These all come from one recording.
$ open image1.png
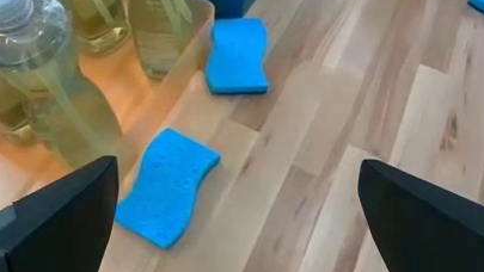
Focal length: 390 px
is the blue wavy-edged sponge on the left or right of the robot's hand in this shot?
left
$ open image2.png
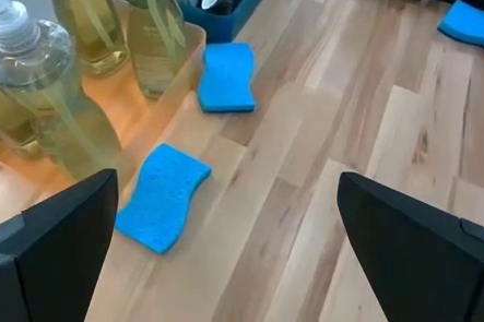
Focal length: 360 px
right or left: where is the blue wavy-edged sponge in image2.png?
left
